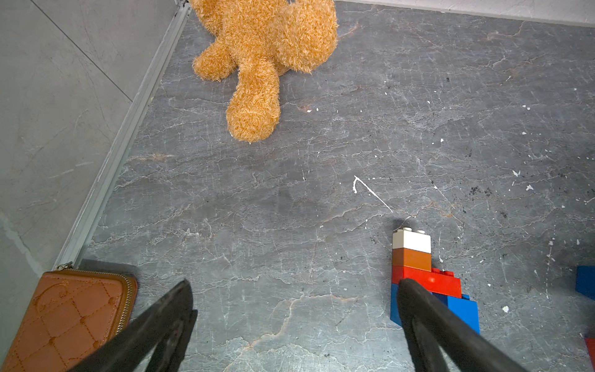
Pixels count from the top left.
Question: What's the left/right, up/down, in/out move that gets the jaws onto the brown wallet at (x=64, y=315)?
Options: 24.5cm to the right, then 13.3cm down, then 7.2cm forward | 24.5cm to the left, then 13.3cm up, then 7.2cm forward | 24.5cm to the left, then 13.3cm down, then 7.2cm forward | 24.5cm to the right, then 13.3cm up, then 7.2cm forward
Answer: 24.5cm to the left, then 13.3cm down, then 7.2cm forward

Question: how far in front of the tool tip is the white brick at (x=411, y=241), along the approach
Options: 6.6cm | 23.8cm | 12.6cm | 45.1cm
Answer: 12.6cm

Question: Tell me whether the white brick at (x=411, y=241) is left or right of the end effector.
Options: right | left
Answer: right

